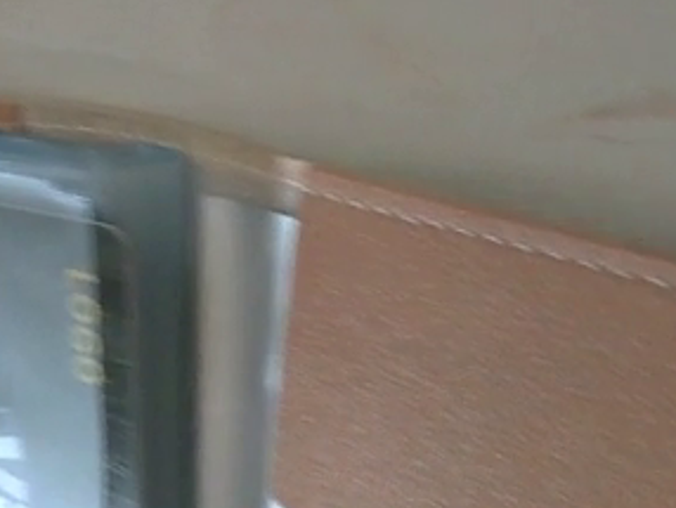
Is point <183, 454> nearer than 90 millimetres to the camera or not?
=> no
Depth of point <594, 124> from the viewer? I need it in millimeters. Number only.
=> 99
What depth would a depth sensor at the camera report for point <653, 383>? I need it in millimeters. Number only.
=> 97
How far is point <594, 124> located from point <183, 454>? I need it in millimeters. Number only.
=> 65
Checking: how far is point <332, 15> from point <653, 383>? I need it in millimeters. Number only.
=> 52
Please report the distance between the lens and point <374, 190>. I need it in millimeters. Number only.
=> 105
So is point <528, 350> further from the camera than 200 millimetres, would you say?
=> no
